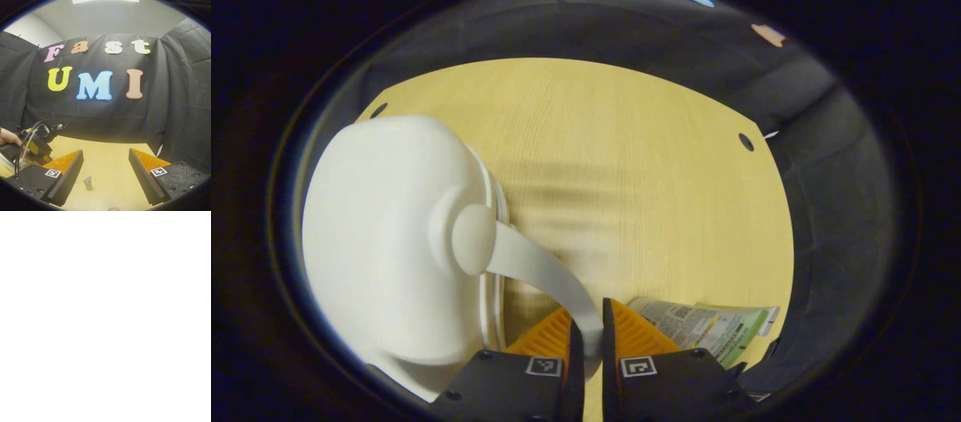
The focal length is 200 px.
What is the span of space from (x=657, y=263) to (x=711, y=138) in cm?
28.6

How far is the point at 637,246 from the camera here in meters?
0.220

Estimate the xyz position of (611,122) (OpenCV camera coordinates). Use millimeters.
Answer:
(35, -142, 253)

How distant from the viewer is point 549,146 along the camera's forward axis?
0.755 ft

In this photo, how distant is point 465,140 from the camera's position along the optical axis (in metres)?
0.213

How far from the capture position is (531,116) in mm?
236

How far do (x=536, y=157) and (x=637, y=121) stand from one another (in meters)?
0.163

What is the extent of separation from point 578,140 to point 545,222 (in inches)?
4.85

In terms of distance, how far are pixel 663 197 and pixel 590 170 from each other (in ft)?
0.333

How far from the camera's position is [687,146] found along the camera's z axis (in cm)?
27.7

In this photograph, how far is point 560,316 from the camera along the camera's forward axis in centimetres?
11.0

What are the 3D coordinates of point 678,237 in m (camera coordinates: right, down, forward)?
(0.118, 0.039, 0.232)

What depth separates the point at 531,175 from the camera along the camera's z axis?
0.219 meters

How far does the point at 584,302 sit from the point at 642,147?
0.781 feet

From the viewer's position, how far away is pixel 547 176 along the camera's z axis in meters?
0.222

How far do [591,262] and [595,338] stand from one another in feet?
0.383

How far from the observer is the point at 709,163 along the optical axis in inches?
11.03

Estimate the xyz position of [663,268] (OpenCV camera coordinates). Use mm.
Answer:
(95, 78, 219)
